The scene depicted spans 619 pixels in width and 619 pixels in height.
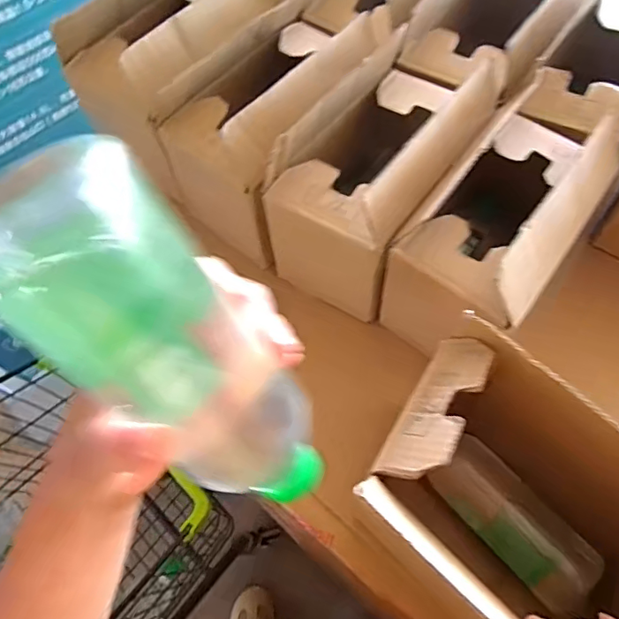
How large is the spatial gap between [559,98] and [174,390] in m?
0.509

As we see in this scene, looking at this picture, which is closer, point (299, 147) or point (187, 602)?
point (299, 147)

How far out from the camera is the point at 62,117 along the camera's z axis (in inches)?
36.87

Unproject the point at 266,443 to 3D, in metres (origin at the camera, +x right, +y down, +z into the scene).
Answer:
(-0.021, 0.066, 0.253)

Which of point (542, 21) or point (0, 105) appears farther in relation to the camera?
point (0, 105)

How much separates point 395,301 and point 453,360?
0.192 metres

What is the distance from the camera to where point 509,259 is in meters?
0.399

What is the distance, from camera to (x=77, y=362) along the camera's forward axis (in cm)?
20.1

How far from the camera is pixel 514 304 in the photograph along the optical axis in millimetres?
417

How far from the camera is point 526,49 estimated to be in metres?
0.508

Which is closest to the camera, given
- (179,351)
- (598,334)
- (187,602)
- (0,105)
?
(179,351)

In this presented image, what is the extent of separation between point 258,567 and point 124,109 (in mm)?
985

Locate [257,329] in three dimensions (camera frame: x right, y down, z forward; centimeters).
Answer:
(-2.3, 0.9, 23.4)

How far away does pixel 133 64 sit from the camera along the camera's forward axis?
19.86 inches

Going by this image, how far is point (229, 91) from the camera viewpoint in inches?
22.49

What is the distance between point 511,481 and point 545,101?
39.3 cm

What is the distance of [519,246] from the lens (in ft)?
1.314

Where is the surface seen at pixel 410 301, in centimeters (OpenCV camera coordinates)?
(11.6, -1.0, 56.9)

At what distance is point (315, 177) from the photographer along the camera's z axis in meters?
0.494

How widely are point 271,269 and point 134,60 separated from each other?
26.8 cm

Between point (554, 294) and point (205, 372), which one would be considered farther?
point (554, 294)

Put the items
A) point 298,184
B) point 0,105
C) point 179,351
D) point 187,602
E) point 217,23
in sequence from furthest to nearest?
point 187,602, point 0,105, point 217,23, point 298,184, point 179,351

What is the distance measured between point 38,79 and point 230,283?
845 millimetres
